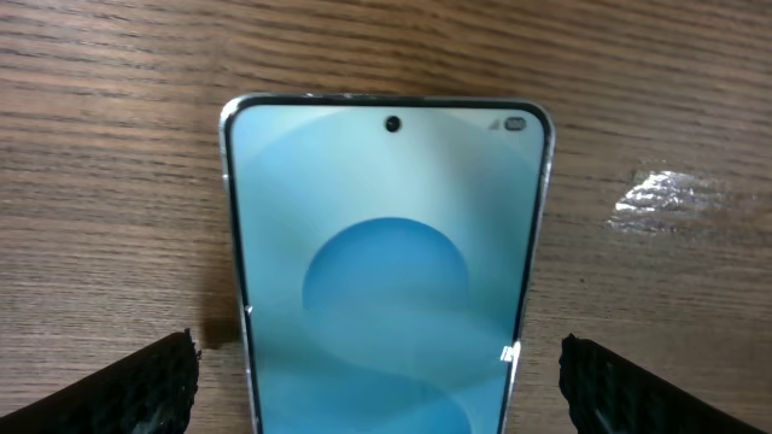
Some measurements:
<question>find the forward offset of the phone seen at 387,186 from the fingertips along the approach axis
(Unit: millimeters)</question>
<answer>Around 8 mm</answer>
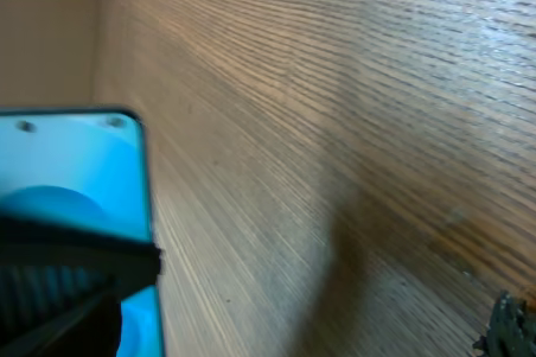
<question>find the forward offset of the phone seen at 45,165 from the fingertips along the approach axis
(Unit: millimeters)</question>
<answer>Around 40 mm</answer>
